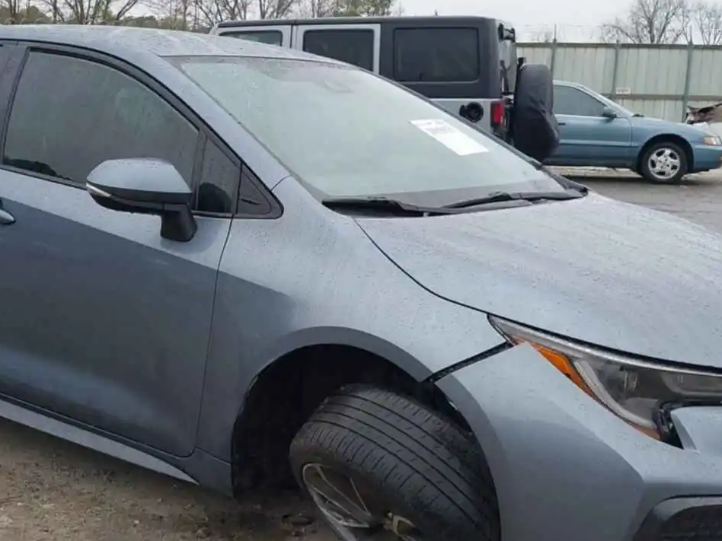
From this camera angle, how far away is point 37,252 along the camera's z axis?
127 inches

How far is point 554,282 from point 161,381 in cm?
117

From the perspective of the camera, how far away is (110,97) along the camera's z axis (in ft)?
10.8

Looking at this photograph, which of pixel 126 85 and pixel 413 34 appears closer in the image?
pixel 126 85

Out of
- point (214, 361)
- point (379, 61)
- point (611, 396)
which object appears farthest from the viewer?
point (379, 61)

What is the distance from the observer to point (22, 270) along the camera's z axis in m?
3.26

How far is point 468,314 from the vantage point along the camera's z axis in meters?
2.50

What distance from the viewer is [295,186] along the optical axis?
291 cm

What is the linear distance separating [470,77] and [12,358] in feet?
26.3

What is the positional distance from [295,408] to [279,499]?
61 centimetres

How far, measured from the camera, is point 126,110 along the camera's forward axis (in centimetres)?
324

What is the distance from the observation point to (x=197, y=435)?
2933 mm

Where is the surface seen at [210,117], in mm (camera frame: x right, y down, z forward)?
(-454, -461, 3076)

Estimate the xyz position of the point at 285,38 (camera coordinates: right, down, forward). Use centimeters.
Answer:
(-81, -250, 1100)

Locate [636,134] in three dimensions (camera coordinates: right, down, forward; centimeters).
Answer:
(390, -195, 1488)

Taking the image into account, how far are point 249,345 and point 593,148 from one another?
42.3 feet

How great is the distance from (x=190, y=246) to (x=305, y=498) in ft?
2.96

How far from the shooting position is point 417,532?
2540mm

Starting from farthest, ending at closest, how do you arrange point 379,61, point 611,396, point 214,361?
1. point 379,61
2. point 214,361
3. point 611,396

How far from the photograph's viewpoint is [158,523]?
10.6 ft

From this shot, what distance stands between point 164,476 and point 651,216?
1828mm

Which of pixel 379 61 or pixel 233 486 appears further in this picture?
pixel 379 61
